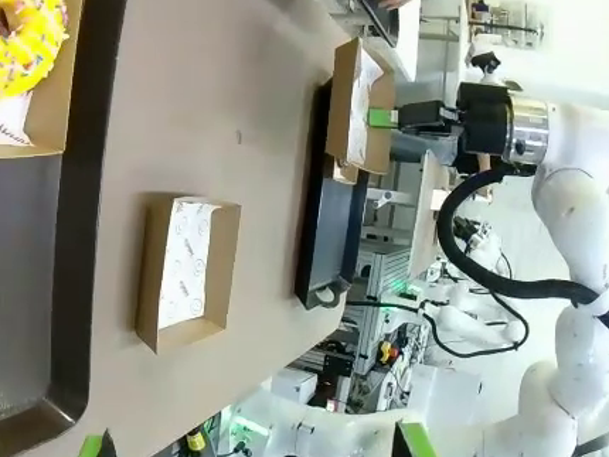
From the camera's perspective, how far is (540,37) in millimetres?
4046

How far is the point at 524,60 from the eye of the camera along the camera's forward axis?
162.33 inches

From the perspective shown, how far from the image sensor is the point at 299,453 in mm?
989

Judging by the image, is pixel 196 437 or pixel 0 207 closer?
pixel 0 207

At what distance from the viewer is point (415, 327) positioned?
2.981 m

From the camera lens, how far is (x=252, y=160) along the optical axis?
62.3 centimetres

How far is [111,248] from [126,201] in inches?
1.67

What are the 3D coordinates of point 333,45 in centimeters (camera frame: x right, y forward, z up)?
(5.2, 83.2, 30.9)

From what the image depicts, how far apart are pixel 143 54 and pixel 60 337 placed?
0.245 meters

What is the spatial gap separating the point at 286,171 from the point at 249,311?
0.666ft

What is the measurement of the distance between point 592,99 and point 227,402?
4.325 meters

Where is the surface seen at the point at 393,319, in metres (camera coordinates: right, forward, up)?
(0.479, 2.696, -0.479)

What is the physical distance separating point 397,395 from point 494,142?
2.295 meters

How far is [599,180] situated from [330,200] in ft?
1.537

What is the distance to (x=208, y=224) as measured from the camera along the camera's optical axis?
55.1cm

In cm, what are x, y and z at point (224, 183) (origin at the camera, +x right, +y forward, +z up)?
(-8.9, 56.8, 5.1)

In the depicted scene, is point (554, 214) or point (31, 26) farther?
point (554, 214)

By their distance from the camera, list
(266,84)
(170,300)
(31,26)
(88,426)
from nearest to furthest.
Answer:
(31,26)
(88,426)
(170,300)
(266,84)

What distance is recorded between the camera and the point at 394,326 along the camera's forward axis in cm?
272.2

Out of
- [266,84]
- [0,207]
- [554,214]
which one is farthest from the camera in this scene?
[266,84]

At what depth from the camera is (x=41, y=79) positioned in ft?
0.959

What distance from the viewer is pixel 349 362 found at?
8.257 feet

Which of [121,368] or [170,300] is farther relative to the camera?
[170,300]
